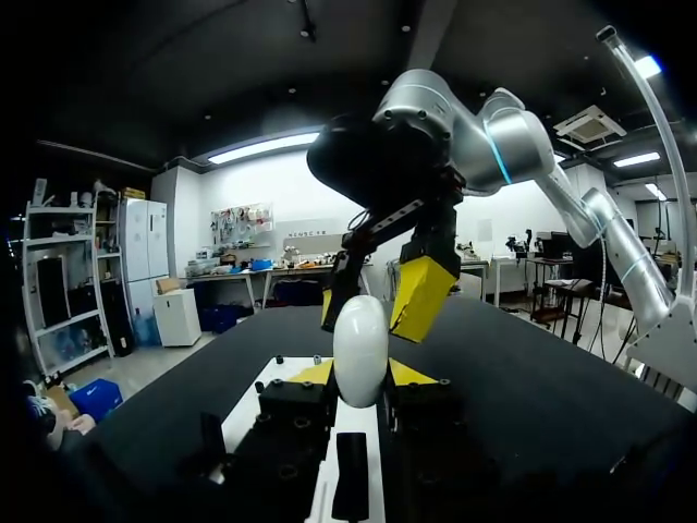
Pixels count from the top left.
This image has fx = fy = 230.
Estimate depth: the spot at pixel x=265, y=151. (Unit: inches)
114 inches.
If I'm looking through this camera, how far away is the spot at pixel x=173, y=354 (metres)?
1.72 metres.
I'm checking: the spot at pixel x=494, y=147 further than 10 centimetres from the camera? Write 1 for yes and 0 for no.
1
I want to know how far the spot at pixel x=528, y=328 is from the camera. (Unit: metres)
0.38 metres.
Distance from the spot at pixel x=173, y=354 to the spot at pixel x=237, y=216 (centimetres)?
218 centimetres.
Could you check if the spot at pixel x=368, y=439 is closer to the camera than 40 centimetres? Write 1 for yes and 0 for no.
1
